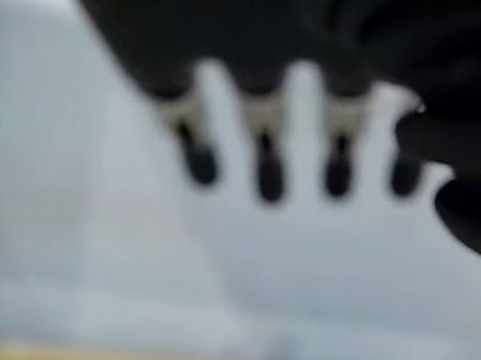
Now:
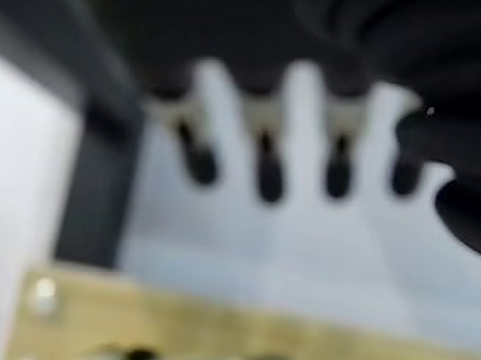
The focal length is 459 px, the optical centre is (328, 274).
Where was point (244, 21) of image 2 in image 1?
on the gripper
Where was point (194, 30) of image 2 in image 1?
on the gripper
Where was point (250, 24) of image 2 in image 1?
on the gripper
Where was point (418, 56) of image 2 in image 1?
on the gripper
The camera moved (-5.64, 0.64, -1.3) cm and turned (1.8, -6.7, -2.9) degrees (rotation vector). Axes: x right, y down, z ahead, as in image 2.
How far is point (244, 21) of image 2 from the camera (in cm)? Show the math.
In image 1: it moves with the camera, so can't triangulate
Depth ≈ 8.6 cm
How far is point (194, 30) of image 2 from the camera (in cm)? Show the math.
In image 1: it moves with the camera, so can't triangulate
Depth ≈ 8.9 cm
